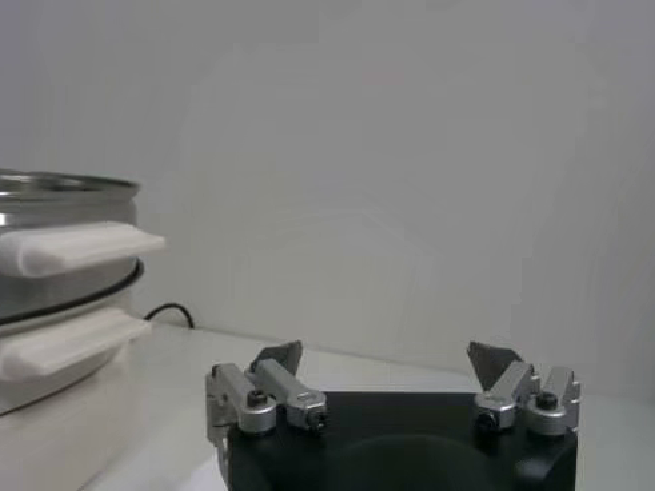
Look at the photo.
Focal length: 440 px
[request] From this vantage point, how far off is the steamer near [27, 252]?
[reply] 245 millimeters
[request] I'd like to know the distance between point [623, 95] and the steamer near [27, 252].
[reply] 544 millimeters
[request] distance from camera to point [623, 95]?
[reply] 443 millimeters
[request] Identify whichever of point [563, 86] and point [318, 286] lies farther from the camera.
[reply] point [318, 286]
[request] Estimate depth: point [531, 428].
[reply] 143 millimeters
